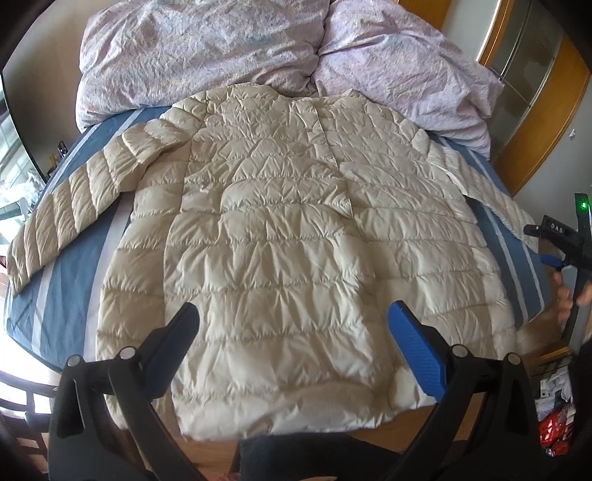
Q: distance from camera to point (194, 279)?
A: About 196 mm
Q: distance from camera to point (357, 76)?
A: About 399 mm
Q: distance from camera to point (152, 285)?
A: About 188 mm
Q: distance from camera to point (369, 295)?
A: About 203 mm
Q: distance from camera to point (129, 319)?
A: About 164 mm
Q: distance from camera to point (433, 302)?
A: About 215 mm
